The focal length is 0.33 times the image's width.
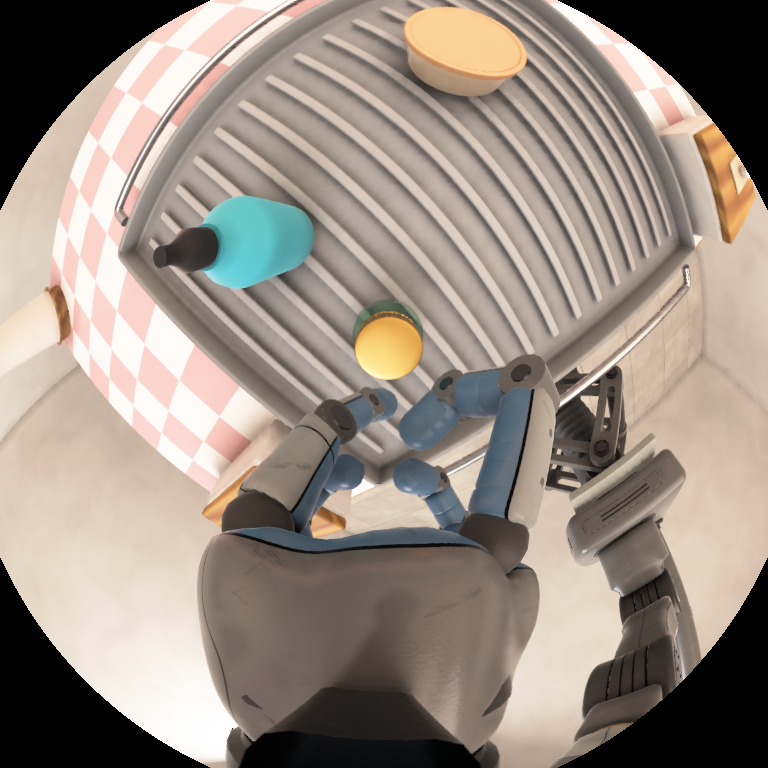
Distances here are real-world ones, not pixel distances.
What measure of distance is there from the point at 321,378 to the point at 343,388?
3.4 cm

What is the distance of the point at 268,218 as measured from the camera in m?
0.138

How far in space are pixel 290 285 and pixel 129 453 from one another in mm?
1778

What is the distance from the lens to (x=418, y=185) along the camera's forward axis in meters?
0.198

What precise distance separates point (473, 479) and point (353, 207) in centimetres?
177.4

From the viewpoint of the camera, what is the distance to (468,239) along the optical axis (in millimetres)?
233

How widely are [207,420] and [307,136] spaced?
0.473 meters

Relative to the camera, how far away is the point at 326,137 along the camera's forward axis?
0.566 ft

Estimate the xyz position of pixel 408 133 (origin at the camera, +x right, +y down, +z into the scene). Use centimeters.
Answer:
(2.4, -25.0, 16.4)

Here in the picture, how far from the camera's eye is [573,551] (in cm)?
29.2

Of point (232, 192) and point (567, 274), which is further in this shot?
point (567, 274)

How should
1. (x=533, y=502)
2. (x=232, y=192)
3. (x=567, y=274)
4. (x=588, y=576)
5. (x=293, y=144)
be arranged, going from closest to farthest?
(x=533, y=502)
(x=293, y=144)
(x=232, y=192)
(x=567, y=274)
(x=588, y=576)

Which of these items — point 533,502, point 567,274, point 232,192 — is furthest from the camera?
point 567,274

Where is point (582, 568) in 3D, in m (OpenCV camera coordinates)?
(1.364, 1.268, 1.026)

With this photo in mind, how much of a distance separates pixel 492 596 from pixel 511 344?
321 mm

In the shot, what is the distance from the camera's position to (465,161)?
18.4cm

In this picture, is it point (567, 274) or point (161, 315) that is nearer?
point (567, 274)

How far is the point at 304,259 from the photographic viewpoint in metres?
0.237

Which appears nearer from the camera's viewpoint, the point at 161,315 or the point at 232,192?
the point at 232,192

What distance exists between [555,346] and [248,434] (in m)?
0.514

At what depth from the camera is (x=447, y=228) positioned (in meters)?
0.220

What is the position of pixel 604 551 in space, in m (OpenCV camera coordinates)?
(0.387, 0.294, 0.253)

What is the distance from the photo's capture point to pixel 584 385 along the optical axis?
276mm
